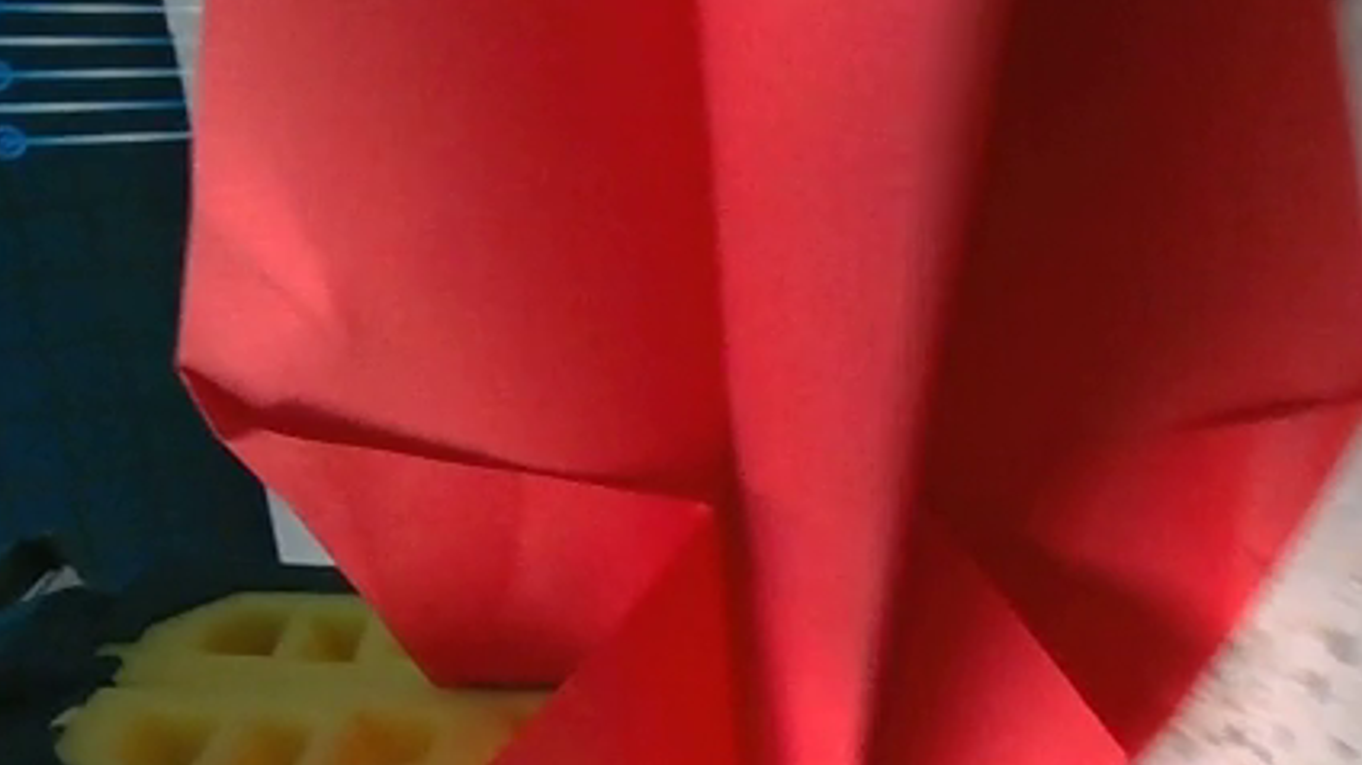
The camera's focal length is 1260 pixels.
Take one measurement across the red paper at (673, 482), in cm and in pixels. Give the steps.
Real size ≈ 10.0 cm
Edges: (271, 482), (1318, 482)
Apparent size = 1318 − 271 = 1047 px
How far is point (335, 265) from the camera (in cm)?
11.5
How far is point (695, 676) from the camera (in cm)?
12.8
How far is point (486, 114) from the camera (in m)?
0.109
